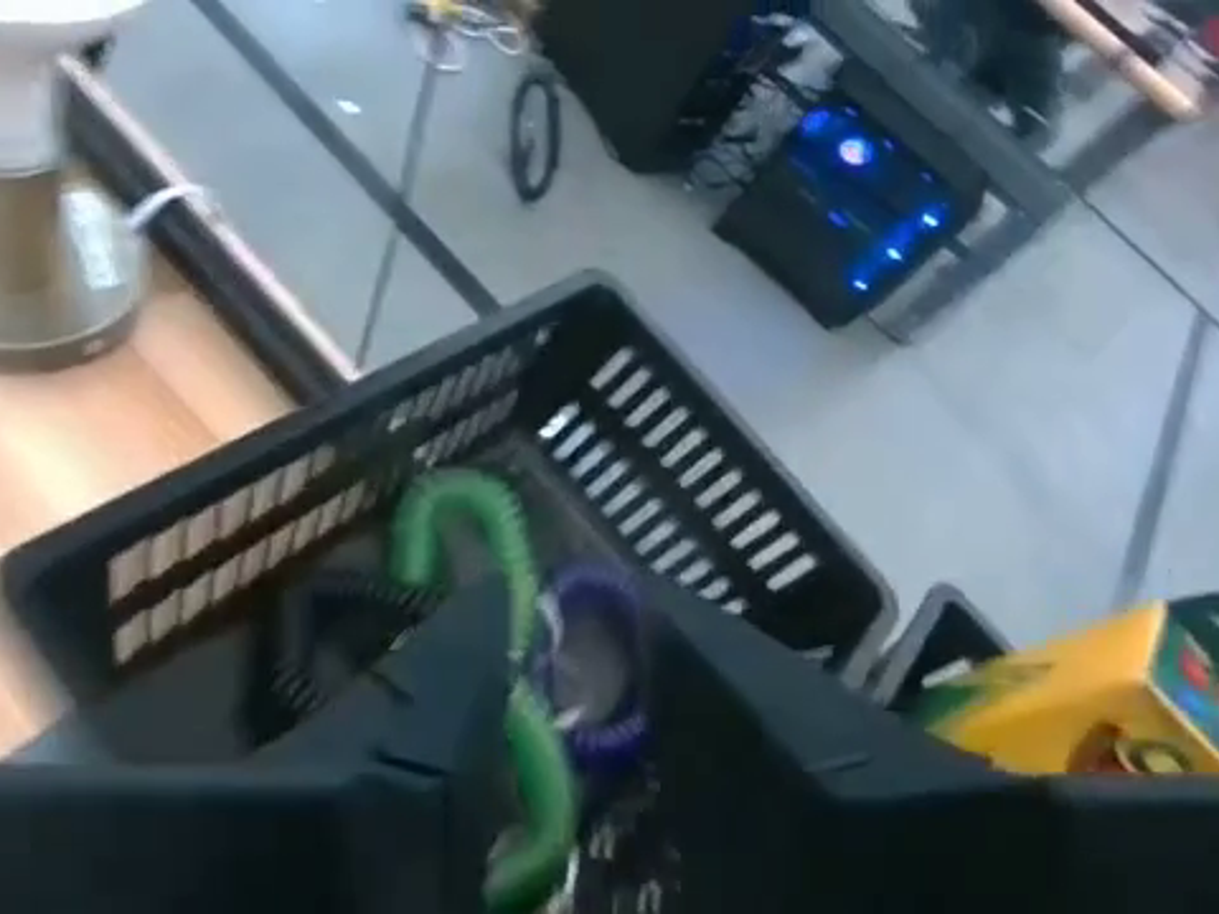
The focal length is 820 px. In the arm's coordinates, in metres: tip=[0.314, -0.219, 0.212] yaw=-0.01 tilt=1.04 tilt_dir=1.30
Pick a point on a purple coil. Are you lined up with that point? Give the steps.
Purple coil: at (595, 597)
Spot straight below the gripper: (274, 872)
Offset right in the image ≈ 0.050 m
Offset up in the image ≈ 0.049 m
Image right, in the arm's axes = (cos(yaw), sin(yaw)) = (cos(-0.01), sin(-0.01)) = (1.000, -0.010)
Image up, in the arm's axes = (-sin(yaw), cos(yaw)) = (0.010, 1.000)
Move = offset right × image right + offset up × image up = 0.050 × (1.000, -0.010) + 0.049 × (0.010, 1.000) = (0.050, 0.049) m
New position = tip + move = (0.314, -0.219) + (0.050, 0.049) = (0.364, -0.170) m
Length of the move = √(0.050² + 0.049²) = 0.070 m
Lined up (within 0.02 m)? 0.070 ≥ 0.02, so no
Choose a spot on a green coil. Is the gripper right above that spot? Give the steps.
Green coil: at (458, 493)
Spot straight below the gripper: (274, 872)
Offset right in the image ≈ 0.005 m
Offset up in the image ≈ 0.063 m
Image right, in the arm's axes = (cos(yaw), sin(yaw)) = (cos(-0.01), sin(-0.01)) = (1.000, -0.010)
Image up, in the arm's axes = (-sin(yaw), cos(yaw)) = (0.010, 1.000)
Move = offset right × image right + offset up × image up = 0.005 × (1.000, -0.010) + 0.063 × (0.010, 1.000) = (0.006, 0.063) m
New position = tip + move = (0.314, -0.219) + (0.006, 0.063) = (0.320, -0.156) m
Length of the move = √(0.006² + 0.063²) = 0.063 m
Lined up (within 0.02 m)? 0.063 ≥ 0.02, so no
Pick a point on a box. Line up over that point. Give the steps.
Box: at (1187, 689)
Spot straight below the gripper: (274, 872)
Offset right in the image ≈ 0.125 m
Offset up in the image ≈ 0.006 m
Image right, in the arm's axes = (cos(yaw), sin(yaw)) = (cos(-0.01), sin(-0.01)) = (1.000, -0.010)
Image up, in the arm's axes = (-sin(yaw), cos(yaw)) = (0.010, 1.000)
Move = offset right × image right + offset up × image up = 0.125 × (1.000, -0.010) + 0.006 × (0.010, 1.000) = (0.125, 0.005) m
New position = tip + move = (0.314, -0.219) + (0.125, 0.005) = (0.439, -0.214) m
Length of the move = √(0.125² + 0.005²) = 0.125 m
Lined up before moving (within 0.02 m)? 0.125 ≥ 0.02, so no
